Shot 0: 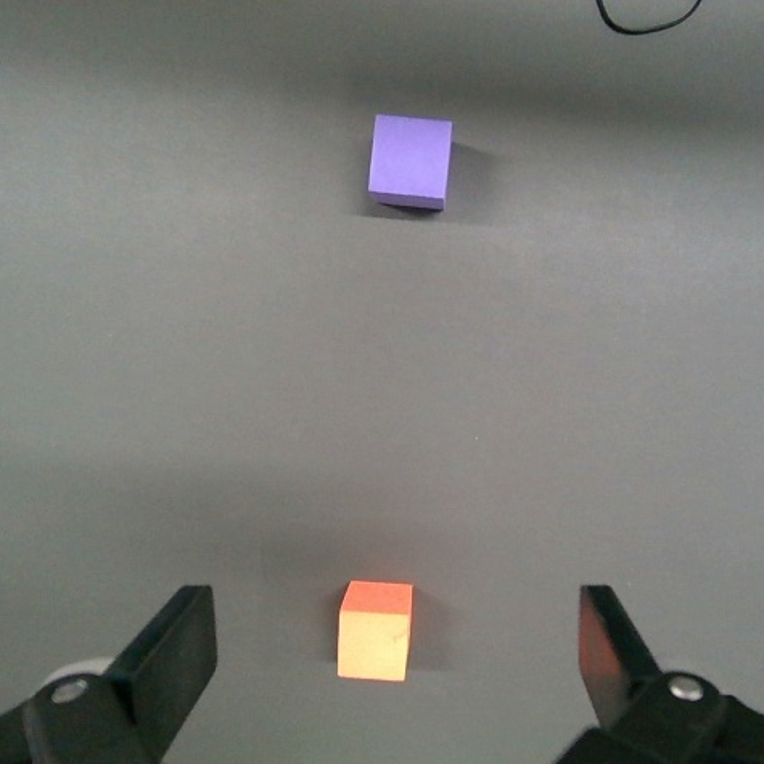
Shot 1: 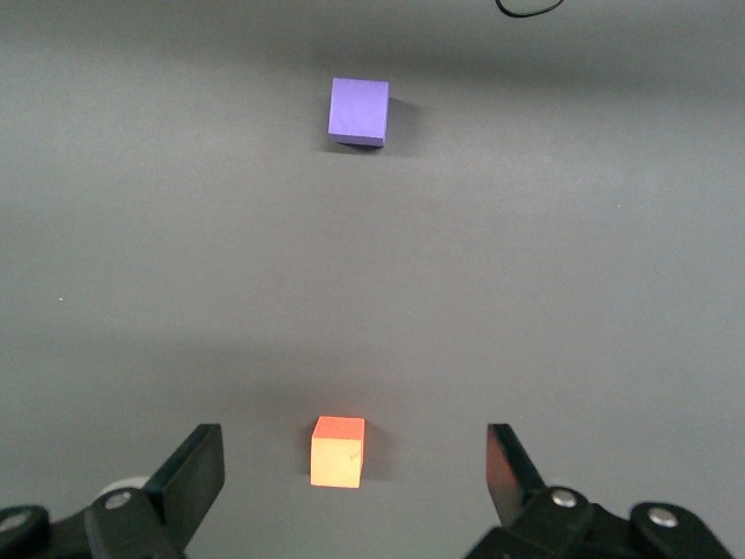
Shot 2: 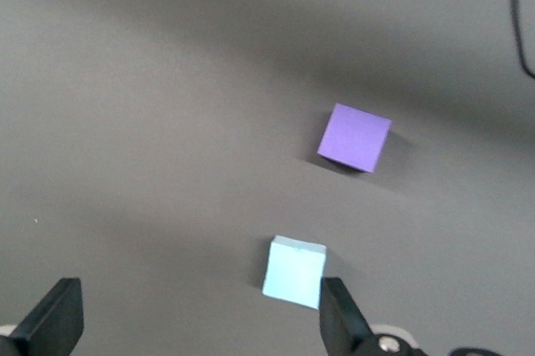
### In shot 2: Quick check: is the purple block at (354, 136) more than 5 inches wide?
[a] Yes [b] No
[b] No

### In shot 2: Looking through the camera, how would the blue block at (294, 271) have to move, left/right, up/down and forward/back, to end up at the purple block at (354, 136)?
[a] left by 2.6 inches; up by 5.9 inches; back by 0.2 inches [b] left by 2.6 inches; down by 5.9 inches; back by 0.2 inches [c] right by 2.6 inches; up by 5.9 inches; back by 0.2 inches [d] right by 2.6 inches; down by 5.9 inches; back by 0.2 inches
[c] right by 2.6 inches; up by 5.9 inches; back by 0.2 inches

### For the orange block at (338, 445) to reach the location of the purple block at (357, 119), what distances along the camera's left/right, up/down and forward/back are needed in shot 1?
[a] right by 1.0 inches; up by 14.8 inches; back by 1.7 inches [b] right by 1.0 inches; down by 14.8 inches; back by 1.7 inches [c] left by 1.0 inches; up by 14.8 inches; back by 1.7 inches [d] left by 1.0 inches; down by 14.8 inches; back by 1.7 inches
[a] right by 1.0 inches; up by 14.8 inches; back by 1.7 inches

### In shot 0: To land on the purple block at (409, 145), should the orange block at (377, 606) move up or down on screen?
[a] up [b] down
[a] up

